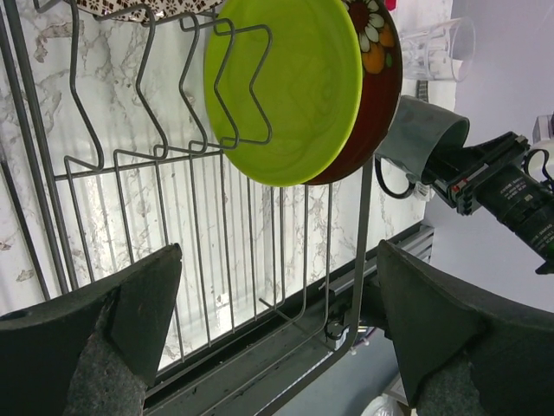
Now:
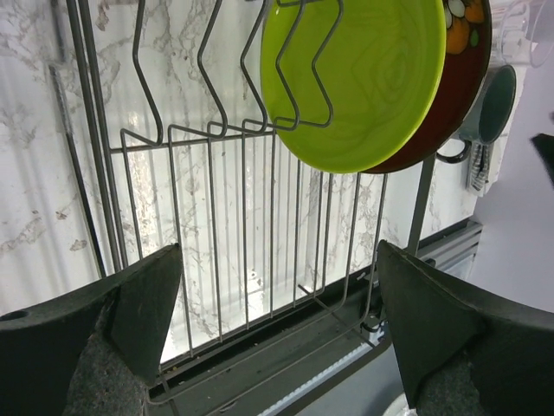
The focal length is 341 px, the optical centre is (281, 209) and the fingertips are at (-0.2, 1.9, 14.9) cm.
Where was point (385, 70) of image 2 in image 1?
[316, 90]
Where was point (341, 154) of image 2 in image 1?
[285, 168]
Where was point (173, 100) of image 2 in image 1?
[118, 126]
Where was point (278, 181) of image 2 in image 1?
[230, 199]
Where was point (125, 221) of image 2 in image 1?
[74, 247]
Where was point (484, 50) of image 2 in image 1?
[397, 70]
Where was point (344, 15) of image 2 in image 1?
[274, 41]
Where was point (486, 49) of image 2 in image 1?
[398, 69]
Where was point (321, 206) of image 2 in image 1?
[275, 220]
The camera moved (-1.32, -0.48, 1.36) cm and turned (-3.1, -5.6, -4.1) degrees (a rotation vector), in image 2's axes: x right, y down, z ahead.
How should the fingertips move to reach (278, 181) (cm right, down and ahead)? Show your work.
Same point in image 1: (230, 199)
Lens distortion: small
Without the rotation = (230, 199) rotated by (3.1, 5.6, 4.1) degrees = (265, 178)
Shift in x = 265 - 278 = -13 px
Pixels from centre = 265 - 281 = -16 px
Depth = (focal length × move right - pixels from centre × move ahead) / shift = (341 × (-1.32) - (-16) × 1.36) / (-13) = (-450.12 - (-21.76)) / (-13) = -428.36 / (-13) = 33.0 cm
Right of the camera = (x - centre x) × depth / focal length = (278 - 281) × 33.0 / 341 = -0.3 cm
Down from the camera = (y - centre y) × depth / focal length = (181 - 209) × 33.0 / 341 = -2.7 cm
From the fingertips = (right, down, depth) - fingertips = (-0.3, -2.7, 33.0) - (-0.2, 1.9, 14.9) = (-0.1, -4.6, 18.1) cm
Between the fingers? no
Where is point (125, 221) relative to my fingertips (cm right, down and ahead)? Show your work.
Same point in image 1: (74, 247)
Lens distortion: small
Without the rotation = (74, 247) rotated by (3.1, 5.6, 4.1) degrees = (116, 214)
Shift in x = 116 - 125 = -9 px, too small to triangulate
Estimated depth ≈ 25.4 cm
Right of the camera ≈ -11.8 cm
Down from the camera ≈ 0.9 cm
From the fingertips = (right, down, depth) - fingertips = (-11.8, 0.9, 25.4) - (-0.2, 1.9, 14.9) = (-11.6, -1.0, 10.5) cm
Between the fingers? no
